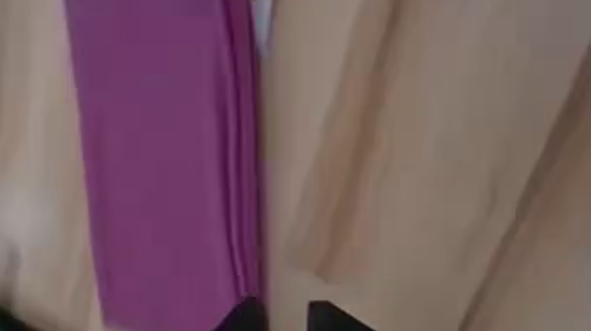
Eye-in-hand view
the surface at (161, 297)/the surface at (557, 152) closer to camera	the surface at (557, 152)
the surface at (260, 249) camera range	304 mm
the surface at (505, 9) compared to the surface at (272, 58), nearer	the surface at (505, 9)
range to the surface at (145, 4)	296 mm
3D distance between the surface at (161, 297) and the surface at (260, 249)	70 mm
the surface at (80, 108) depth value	334 mm
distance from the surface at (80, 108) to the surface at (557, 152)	248 mm
